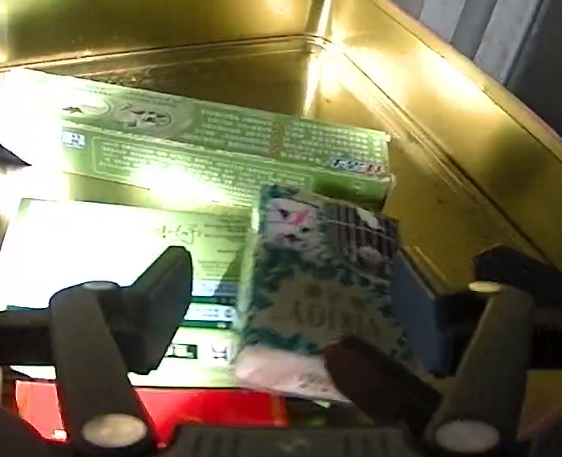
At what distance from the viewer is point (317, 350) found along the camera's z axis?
6.66 inches

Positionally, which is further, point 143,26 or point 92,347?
point 143,26

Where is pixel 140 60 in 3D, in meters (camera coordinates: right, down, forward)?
(-0.089, -0.104, 0.360)

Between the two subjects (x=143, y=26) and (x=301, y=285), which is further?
(x=143, y=26)

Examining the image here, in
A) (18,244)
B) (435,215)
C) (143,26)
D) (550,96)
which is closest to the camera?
(18,244)

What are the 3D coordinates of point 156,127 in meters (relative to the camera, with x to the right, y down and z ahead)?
(-0.058, -0.046, 0.273)

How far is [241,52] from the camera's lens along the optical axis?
0.388 m

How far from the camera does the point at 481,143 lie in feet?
0.990

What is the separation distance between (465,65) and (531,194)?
77 mm

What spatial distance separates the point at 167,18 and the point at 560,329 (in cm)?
32.0

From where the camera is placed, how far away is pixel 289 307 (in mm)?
180

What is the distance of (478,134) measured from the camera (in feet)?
0.993

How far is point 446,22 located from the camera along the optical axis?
52.1cm

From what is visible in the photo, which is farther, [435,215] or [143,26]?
[143,26]

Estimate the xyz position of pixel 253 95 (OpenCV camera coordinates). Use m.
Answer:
(-0.017, -0.081, 0.360)

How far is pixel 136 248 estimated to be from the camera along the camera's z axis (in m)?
0.222

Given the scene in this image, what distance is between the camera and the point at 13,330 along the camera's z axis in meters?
0.093

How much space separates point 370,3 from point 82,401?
333 mm

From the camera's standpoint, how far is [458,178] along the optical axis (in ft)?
1.047

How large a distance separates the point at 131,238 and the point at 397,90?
0.203 metres

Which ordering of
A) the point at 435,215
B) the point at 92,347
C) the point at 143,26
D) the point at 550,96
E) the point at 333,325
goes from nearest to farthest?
the point at 92,347
the point at 333,325
the point at 435,215
the point at 143,26
the point at 550,96

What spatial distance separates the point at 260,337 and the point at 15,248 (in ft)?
0.344

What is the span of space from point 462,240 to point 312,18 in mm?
195
